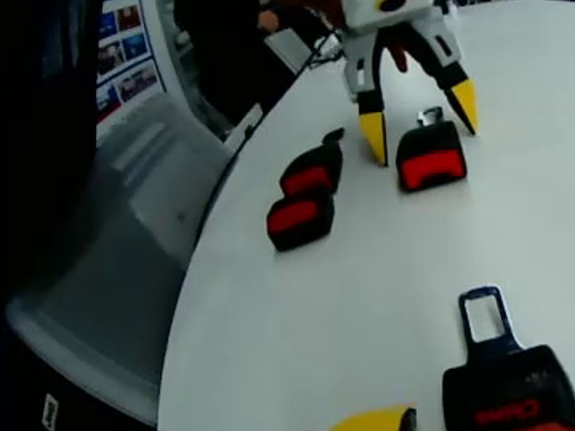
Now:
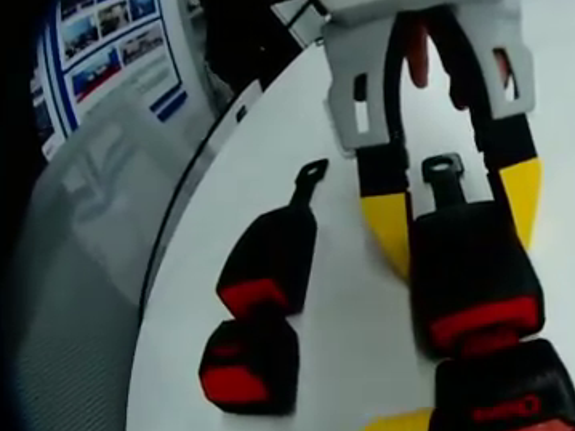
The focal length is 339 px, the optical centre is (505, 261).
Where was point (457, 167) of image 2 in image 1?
[438, 112]
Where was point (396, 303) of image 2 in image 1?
[395, 179]
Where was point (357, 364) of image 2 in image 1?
[371, 208]
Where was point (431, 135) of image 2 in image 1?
[414, 107]
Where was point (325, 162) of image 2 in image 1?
[342, 130]
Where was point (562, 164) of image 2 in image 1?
[501, 108]
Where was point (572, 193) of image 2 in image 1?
[505, 120]
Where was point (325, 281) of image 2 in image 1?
[350, 181]
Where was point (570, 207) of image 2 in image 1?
[503, 126]
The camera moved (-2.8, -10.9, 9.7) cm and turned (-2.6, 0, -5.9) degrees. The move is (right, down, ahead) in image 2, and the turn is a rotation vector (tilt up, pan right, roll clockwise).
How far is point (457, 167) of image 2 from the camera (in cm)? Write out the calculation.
Same point in image 1: (438, 112)
Lens distortion: too large to triangulate
Depth by eye: about 21.4 cm
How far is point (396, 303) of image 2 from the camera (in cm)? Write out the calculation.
Same point in image 1: (395, 179)
Lens distortion: too large to triangulate
Depth by eye: about 16.2 cm
